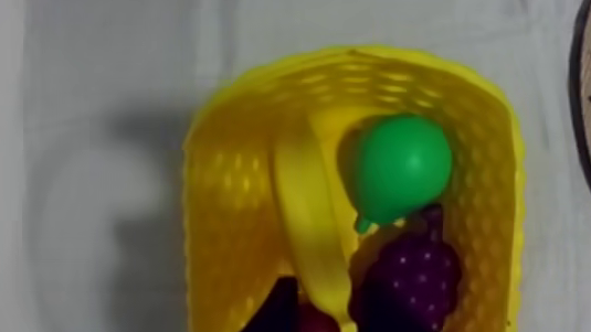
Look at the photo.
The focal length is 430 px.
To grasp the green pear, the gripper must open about 2.8 inches.
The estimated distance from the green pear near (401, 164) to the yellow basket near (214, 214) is 4.8 inches.
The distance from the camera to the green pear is 10.8 inches.
